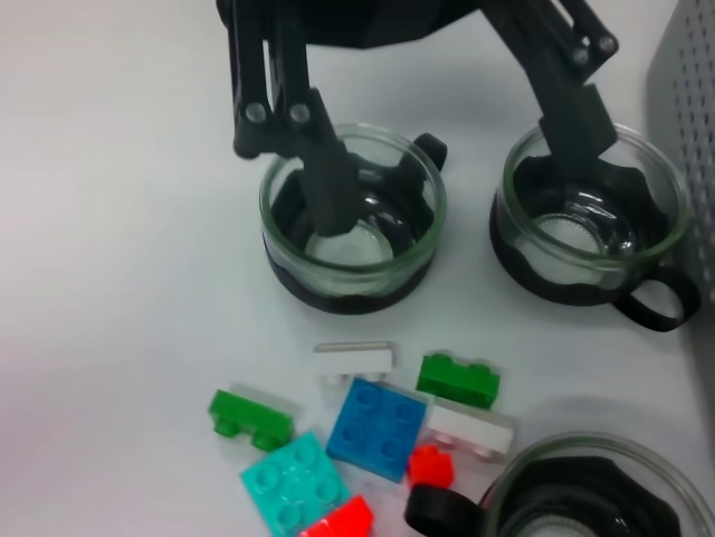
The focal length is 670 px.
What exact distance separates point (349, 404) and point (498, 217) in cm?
9.8

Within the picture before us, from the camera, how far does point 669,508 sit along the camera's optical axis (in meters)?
0.231

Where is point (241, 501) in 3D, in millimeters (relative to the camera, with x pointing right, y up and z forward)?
(-45, -84, 251)

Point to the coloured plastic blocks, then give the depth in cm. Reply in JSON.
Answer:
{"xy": [374, 420], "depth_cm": 26.1}

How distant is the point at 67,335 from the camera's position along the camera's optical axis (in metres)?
0.283

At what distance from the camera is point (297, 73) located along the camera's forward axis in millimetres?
181

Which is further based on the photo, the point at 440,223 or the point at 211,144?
the point at 211,144

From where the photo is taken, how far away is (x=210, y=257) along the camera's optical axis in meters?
0.307

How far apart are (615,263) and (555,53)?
3.35 inches

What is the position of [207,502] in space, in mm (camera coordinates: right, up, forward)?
(-58, -84, 250)

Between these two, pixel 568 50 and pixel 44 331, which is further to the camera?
pixel 44 331

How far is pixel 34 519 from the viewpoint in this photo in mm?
244

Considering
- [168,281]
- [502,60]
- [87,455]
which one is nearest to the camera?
[87,455]

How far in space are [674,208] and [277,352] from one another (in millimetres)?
173

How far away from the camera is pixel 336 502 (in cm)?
24.5

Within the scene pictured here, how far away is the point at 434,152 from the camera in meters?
0.314

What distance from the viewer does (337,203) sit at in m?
0.189
